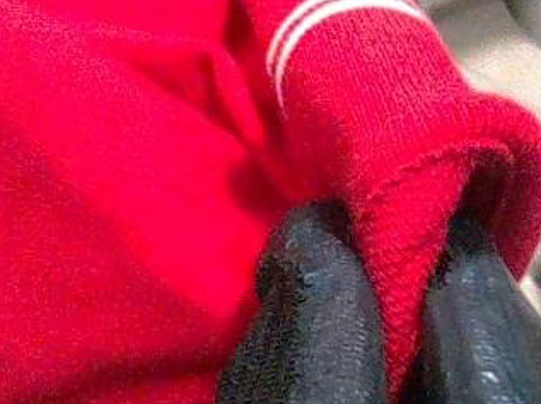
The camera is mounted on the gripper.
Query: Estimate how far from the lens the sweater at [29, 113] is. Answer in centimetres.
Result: Around 10.2 cm.
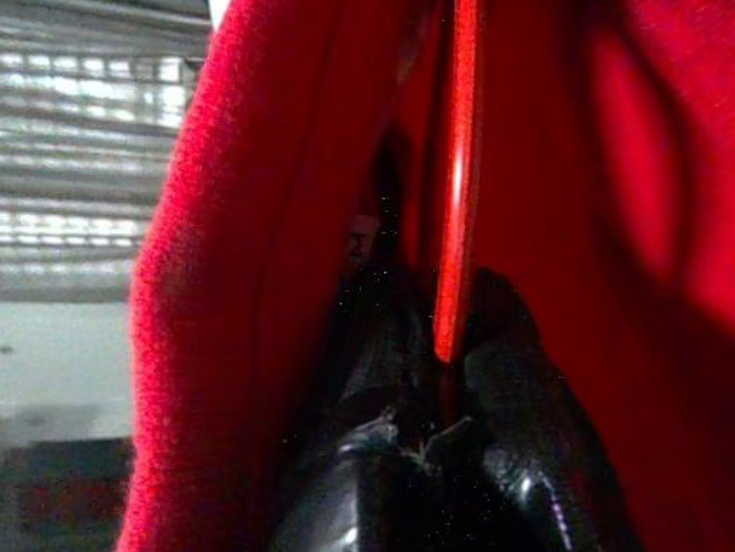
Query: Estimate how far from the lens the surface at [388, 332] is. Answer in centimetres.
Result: Around 6.7 cm.
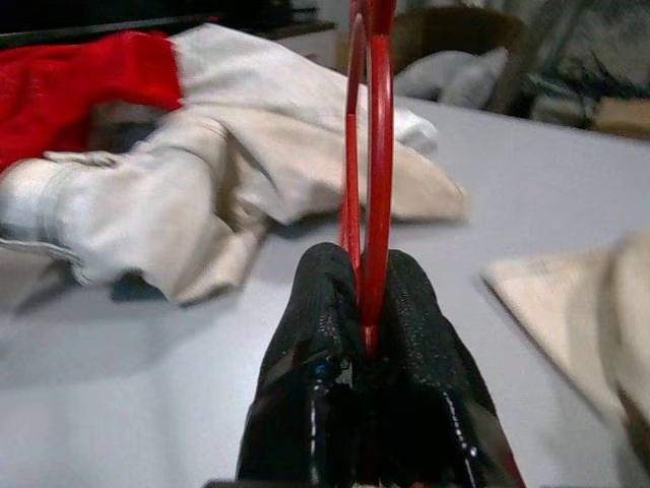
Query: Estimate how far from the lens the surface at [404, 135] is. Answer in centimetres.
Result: Around 50.8 cm.
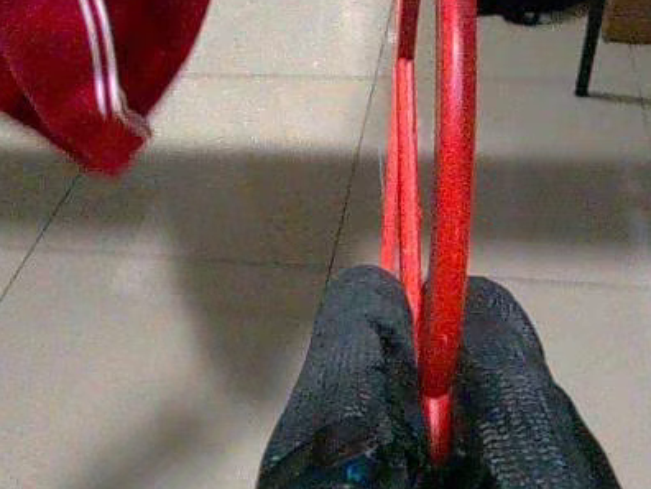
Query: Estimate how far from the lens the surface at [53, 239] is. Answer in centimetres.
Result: Around 120.8 cm.
